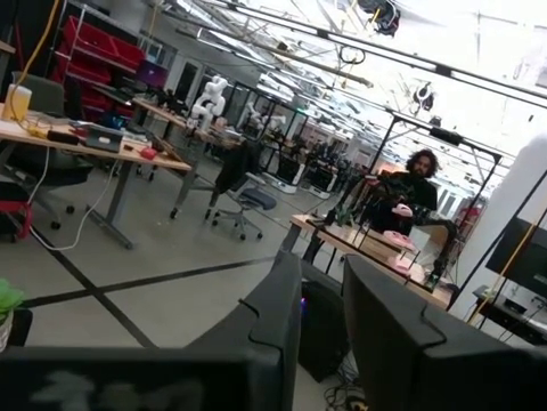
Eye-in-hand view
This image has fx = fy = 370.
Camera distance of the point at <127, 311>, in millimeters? 2273 millimeters
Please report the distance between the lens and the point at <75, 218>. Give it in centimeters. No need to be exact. 309 centimeters
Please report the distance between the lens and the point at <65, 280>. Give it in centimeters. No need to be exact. 230 centimeters
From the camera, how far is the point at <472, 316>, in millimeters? 2368 millimeters
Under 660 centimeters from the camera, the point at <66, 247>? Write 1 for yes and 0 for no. 1
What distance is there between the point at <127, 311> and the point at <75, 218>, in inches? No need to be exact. 48 inches
